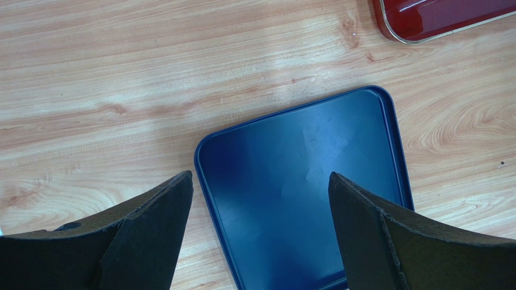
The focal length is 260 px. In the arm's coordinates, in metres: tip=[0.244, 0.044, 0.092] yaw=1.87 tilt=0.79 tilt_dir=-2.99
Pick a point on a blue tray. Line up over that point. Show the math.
Blue tray: pixel (267, 160)
Where the gripper would land: (247, 159)
Gap right in the picture: about 0.018 m
Gap up in the picture: about -0.001 m
Picture right, in the arm's axes = (cos(yaw), sin(yaw)) = (cos(1.87), sin(1.87)) = (-0.295, 0.956)
Picture up, in the arm's axes = (-sin(yaw), cos(yaw)) = (-0.956, -0.295)
Move = gap right * picture right + gap up * picture up = 0.018 * (-0.295, 0.956) + (-0.001) * (-0.956, -0.295) = (-0.004, 0.018) m
New position = tip + move = (0.244, 0.044) + (-0.004, 0.018) = (0.240, 0.062) m
Length of the move = sqrt((-0.004)^2 + 0.018^2) = 0.018 m
Already lined up (within 0.02 m)? 0.018 < 0.02, so yes
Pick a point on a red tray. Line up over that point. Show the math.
Red tray: pixel (414, 21)
Where the gripper would land: (247, 159)
Gap right in the picture: about 0.154 m
Gap up in the picture: about 0.127 m
Picture right, in the arm's axes = (cos(yaw), sin(yaw)) = (cos(1.87), sin(1.87)) = (-0.295, 0.956)
Picture up, in the arm's axes = (-sin(yaw), cos(yaw)) = (-0.956, -0.295)
Move = gap right * picture right + gap up * picture up = 0.154 * (-0.295, 0.956) + 0.127 * (-0.956, -0.295) = (-0.167, 0.110) m
New position = tip + move = (0.244, 0.044) + (-0.167, 0.110) = (0.077, 0.154) m
Length of the move = sqrt((-0.167)^2 + 0.110^2) = 0.200 m
Already lined up (within 0.02 m)? 0.200 >= 0.02, so no
